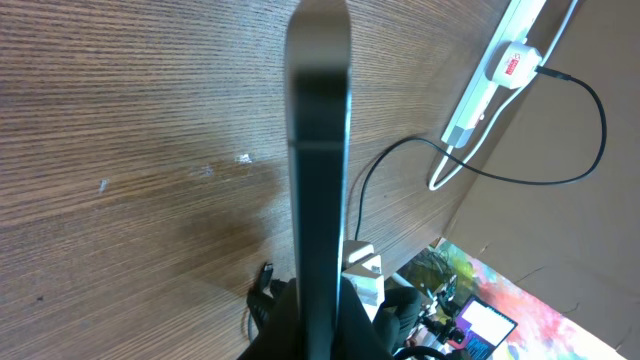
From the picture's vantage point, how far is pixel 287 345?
0.06m

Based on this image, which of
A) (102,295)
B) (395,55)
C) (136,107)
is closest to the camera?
(136,107)

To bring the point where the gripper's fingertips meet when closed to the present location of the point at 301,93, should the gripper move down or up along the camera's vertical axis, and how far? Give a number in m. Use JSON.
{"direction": "up", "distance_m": 0.045}

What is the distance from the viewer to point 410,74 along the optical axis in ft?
1.00

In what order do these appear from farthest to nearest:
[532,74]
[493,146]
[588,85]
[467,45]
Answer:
[493,146] → [588,85] → [532,74] → [467,45]

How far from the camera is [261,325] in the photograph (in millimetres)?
305

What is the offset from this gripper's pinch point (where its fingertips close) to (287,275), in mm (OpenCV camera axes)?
(-35, 69, 257)

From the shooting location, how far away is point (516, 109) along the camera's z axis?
2.426 feet

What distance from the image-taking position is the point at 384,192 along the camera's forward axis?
1.397 ft

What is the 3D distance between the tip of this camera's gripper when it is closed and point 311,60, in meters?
0.07

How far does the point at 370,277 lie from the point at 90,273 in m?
0.18

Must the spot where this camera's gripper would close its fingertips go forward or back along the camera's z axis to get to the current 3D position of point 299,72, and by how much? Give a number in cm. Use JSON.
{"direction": "back", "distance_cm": 5.3}

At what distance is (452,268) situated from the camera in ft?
8.17

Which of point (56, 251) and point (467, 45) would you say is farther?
point (467, 45)

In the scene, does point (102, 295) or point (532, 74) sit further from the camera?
point (532, 74)

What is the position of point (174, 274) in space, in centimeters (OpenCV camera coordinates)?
(-10.1, 6.5, 22.4)

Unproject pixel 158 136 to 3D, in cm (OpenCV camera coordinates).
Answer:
(-8.1, -2.2, 16.1)

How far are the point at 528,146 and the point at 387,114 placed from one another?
2.006 ft

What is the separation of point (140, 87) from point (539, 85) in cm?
82.6

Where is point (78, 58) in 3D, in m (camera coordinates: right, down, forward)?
(-0.092, -0.047, 0.122)

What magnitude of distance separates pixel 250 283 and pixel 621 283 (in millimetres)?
827

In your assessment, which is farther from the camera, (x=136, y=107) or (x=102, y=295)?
(x=102, y=295)

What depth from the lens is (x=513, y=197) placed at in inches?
31.66

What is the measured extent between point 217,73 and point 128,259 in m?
0.12

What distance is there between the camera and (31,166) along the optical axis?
0.13 meters

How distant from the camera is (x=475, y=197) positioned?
0.87m
